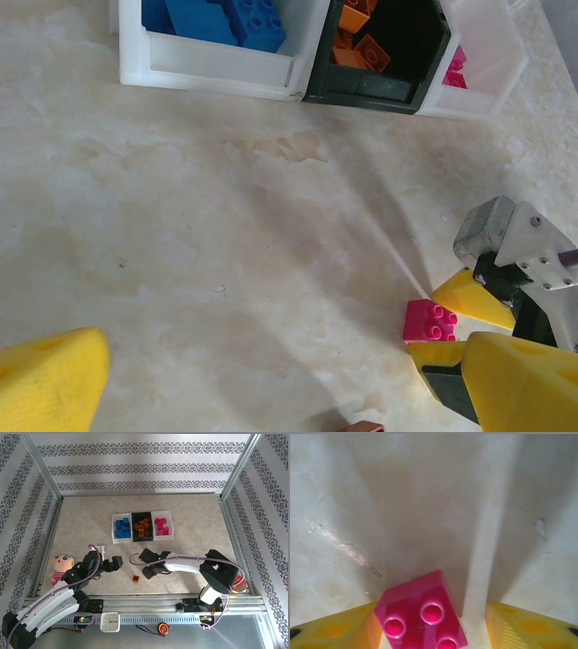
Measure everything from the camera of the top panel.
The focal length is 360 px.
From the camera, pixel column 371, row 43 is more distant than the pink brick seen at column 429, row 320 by 2.3 inches.
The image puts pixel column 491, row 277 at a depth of 7.3 inches.
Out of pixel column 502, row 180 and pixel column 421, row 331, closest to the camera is pixel column 421, row 331.
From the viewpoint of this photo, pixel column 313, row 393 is 8.8 inches away.
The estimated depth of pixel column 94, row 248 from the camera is 7.4 inches.
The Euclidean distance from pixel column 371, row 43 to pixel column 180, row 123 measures 7.7 inches.
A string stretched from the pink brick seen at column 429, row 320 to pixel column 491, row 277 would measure 3.5 inches.
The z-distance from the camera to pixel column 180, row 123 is 9.2 inches.
